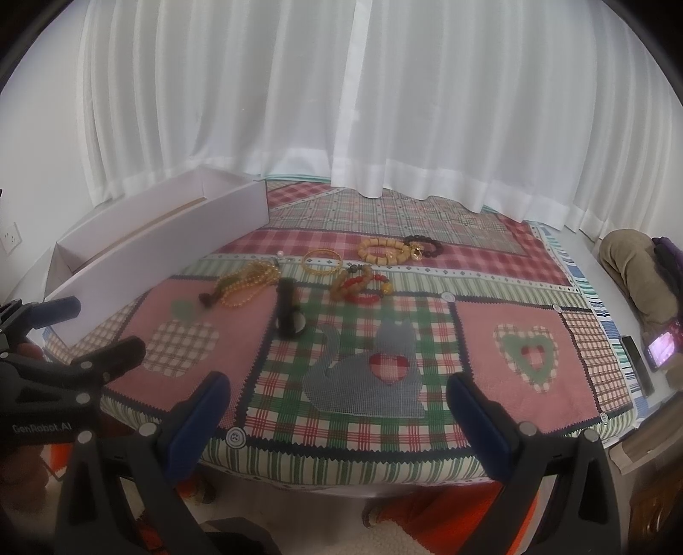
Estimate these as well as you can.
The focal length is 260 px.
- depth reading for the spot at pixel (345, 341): 318 mm
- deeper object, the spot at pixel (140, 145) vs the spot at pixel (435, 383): the spot at pixel (140, 145)
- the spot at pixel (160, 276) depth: 381 mm
